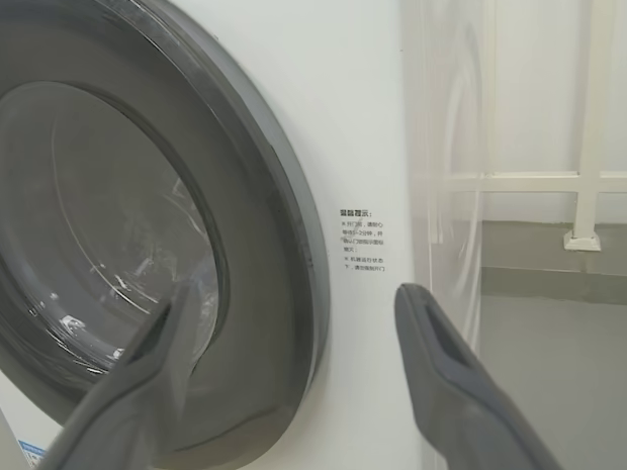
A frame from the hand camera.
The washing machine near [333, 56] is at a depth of 30.8 cm.
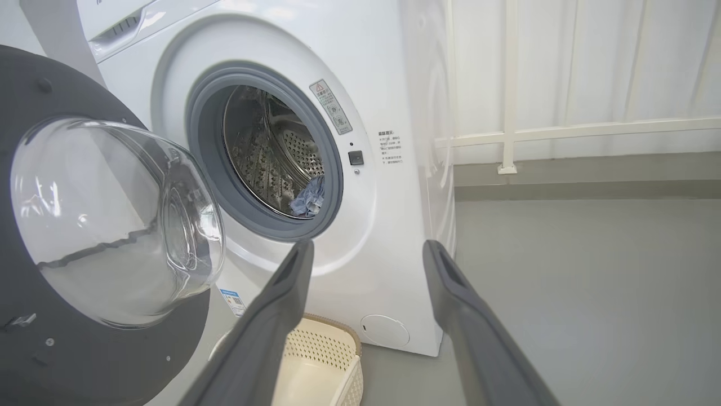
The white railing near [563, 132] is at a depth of 107.9 cm.
